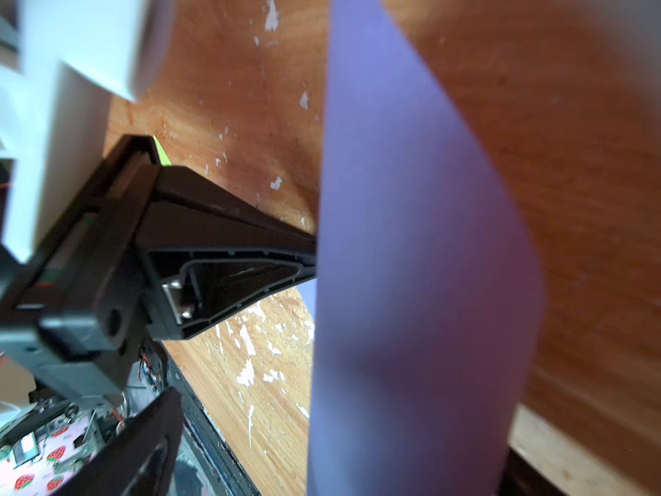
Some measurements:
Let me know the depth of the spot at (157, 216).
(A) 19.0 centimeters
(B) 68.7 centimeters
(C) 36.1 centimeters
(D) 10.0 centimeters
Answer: (D)
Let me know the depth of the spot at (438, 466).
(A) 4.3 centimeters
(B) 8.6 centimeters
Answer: (B)
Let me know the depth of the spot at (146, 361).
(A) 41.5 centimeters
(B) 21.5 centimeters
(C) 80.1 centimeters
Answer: (A)
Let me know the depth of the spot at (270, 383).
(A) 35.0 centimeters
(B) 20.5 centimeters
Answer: (B)
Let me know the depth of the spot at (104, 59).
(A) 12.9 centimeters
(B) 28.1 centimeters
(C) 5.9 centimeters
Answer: (C)
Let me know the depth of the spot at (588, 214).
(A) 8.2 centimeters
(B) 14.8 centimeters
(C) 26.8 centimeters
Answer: (A)
